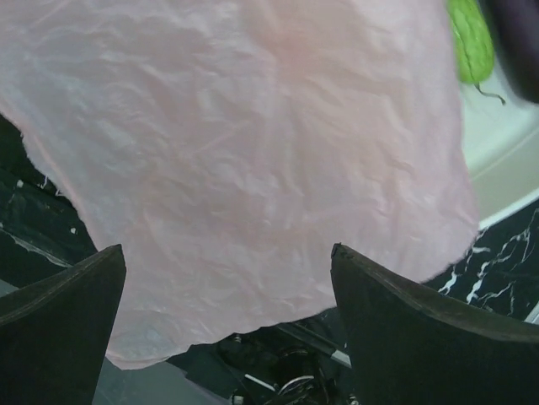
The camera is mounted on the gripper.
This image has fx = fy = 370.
**Which side is the bag at (x=239, y=126) on compared to the white tray at (x=524, y=138) in the image, right or left? Format: JSON**
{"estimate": "left"}

**What is the depth of the white tray at (x=524, y=138) relative to the bag at (x=239, y=126), as seen from the camera: farther or closer? Format: JSON**
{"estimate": "farther"}

**From the camera's perspective, does the hand sit right or left of the purple eggplant at (x=526, y=24)? Format: JSON**
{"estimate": "left"}

**Using the purple eggplant at (x=526, y=24) as the baseline, is the bag at (x=239, y=126) farther from the camera or closer to it? Format: JSON**
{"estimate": "closer"}

**Using the bag at (x=239, y=126) as the anchor, which vertical direction in the image is the purple eggplant at (x=526, y=24)? Answer up or down. Format: JSON**
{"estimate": "up"}

**quick one: in the image, would the purple eggplant at (x=526, y=24) go down or up to get to the white tray at (x=524, y=138)? Format: JSON**
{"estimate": "down"}

